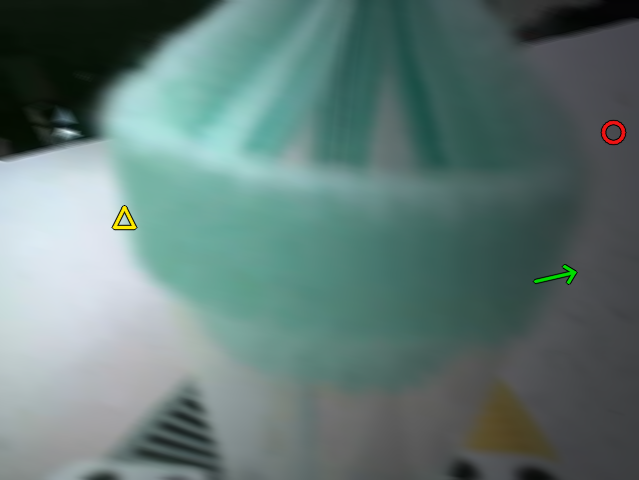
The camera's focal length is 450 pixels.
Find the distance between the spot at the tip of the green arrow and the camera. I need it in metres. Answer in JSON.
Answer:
{"estimate_m": 0.290}
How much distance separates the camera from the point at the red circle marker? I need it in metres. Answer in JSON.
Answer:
{"estimate_m": 0.407}
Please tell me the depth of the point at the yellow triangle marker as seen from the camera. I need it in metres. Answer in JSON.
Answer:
{"estimate_m": 0.290}
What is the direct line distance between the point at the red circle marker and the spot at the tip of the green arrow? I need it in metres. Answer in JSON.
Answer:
{"estimate_m": 0.194}
